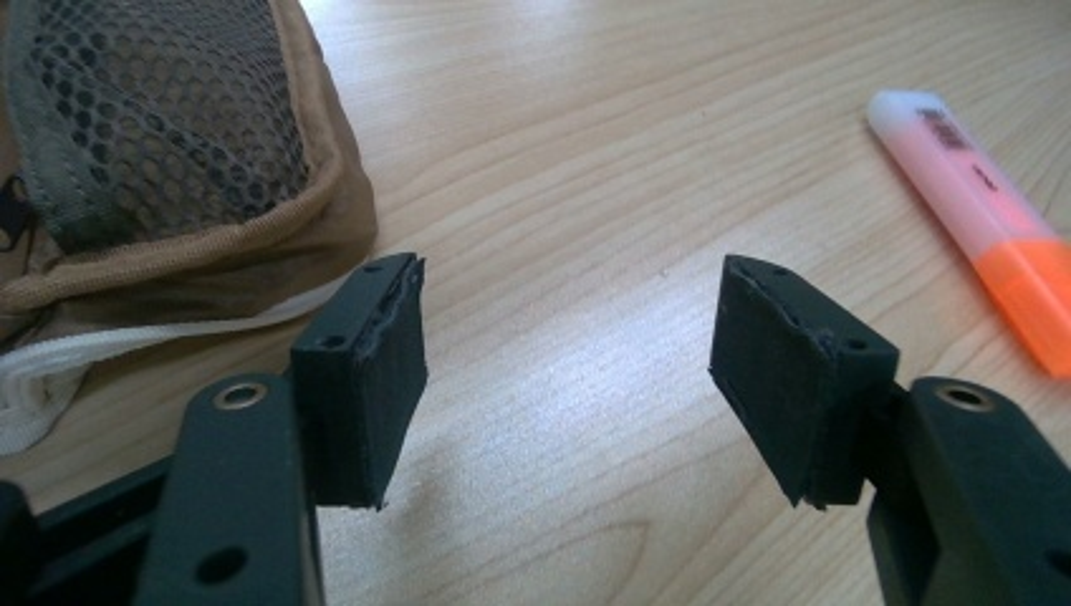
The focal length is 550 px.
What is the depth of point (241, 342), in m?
0.139
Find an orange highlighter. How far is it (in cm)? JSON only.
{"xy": [1016, 251], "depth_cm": 16.0}
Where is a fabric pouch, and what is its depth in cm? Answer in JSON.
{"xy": [188, 208], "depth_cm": 10.4}
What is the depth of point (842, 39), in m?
0.255
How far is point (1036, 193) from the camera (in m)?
0.200
